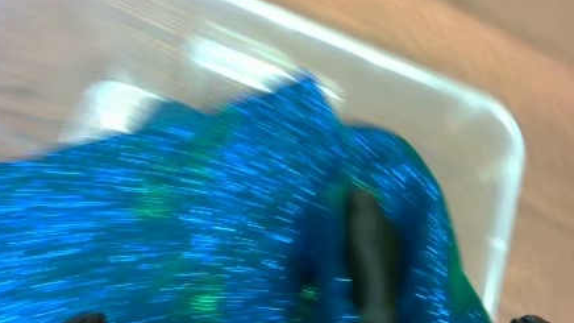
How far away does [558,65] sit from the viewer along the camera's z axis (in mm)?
398

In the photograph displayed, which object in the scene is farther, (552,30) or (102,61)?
(552,30)

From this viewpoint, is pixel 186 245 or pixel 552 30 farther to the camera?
pixel 552 30

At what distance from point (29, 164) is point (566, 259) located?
38.3cm

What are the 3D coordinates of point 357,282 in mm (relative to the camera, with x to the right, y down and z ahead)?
(30, 52, 180)

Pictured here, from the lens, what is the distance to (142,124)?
0.232 m

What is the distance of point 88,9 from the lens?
1.143 feet

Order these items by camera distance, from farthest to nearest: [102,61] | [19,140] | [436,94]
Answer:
[436,94] > [102,61] > [19,140]

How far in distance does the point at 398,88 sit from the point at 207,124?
19.9cm

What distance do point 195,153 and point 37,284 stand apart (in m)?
0.089

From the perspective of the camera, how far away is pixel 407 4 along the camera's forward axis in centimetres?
39.5

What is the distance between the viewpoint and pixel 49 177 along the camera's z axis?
0.664ft

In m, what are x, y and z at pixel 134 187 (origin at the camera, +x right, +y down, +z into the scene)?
(-0.071, 0.013, 0.204)

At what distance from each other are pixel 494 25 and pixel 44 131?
1.301 ft

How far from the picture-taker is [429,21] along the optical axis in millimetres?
392

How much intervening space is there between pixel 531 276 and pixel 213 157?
0.274m

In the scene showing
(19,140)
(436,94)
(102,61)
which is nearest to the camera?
(19,140)

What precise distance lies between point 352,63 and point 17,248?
0.275 m

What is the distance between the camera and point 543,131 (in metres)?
0.372

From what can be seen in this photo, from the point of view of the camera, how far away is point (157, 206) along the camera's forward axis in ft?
0.656

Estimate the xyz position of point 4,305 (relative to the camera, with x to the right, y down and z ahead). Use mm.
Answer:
(-120, 61, 183)

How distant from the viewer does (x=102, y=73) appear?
1.091 ft
